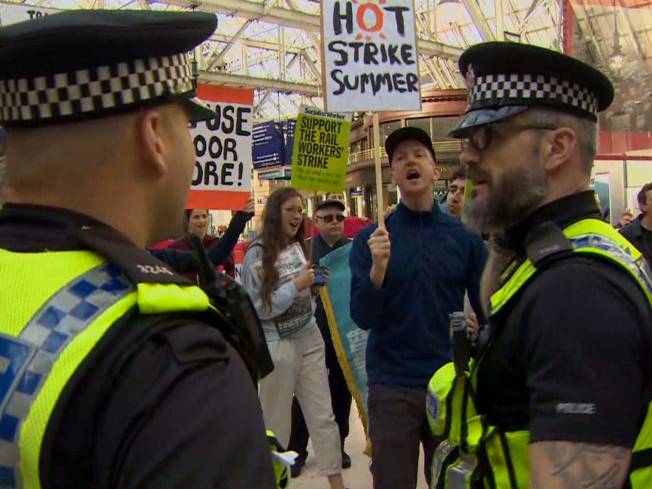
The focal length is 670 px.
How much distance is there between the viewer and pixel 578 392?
128 centimetres

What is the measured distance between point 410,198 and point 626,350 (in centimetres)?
185

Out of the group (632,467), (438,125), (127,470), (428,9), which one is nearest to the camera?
(127,470)

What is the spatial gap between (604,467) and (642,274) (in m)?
0.41

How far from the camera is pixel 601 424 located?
128 cm

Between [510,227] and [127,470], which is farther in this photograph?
[510,227]

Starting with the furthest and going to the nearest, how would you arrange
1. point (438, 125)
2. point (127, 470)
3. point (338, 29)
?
1. point (438, 125)
2. point (338, 29)
3. point (127, 470)

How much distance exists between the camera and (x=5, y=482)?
0.74m

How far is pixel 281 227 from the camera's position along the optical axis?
170 inches

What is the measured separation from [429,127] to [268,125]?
924cm

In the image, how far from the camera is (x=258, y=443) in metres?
0.80

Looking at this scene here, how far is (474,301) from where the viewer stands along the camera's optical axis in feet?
10.4

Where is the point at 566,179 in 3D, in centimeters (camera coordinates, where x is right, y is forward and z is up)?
(58, 164, 16)

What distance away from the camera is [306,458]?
472 cm

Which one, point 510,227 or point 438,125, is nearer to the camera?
point 510,227

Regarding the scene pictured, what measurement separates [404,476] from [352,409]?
322 cm

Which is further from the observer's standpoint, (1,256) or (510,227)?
(510,227)

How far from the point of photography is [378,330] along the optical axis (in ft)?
9.89

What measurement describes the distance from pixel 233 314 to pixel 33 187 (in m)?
0.33

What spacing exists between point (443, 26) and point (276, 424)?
64.1ft

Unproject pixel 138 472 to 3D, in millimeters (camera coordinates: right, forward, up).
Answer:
(-202, 718, -246)

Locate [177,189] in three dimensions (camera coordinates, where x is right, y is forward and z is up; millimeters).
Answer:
(-225, 1007, 82)

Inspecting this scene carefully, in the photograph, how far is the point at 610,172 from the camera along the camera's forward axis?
1472cm
